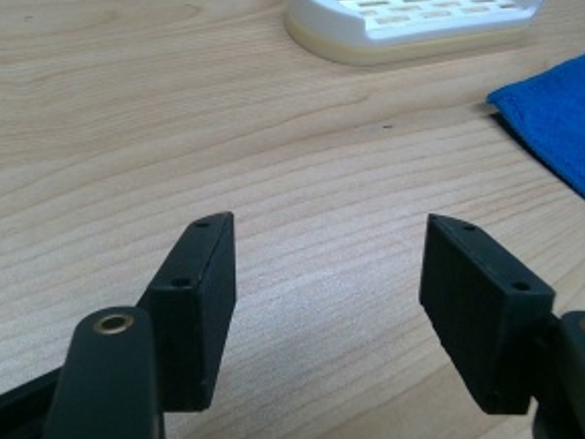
> am i right that point <267, 110> is further from camera than point <116, 200>
True or false?
true
> Does point <561, 427> appear deeper in the image than point <533, 218>? True or false?
false
> How far into the scene is point <145, 362>, counting from the camera (centimeters)?
5.8 centimeters
> camera to point <112, 133> distance pls
I need it in centimeters.
17.1 centimeters
> does point <401, 127> sit further than 10 centimeters away from the lens
True or false?
true
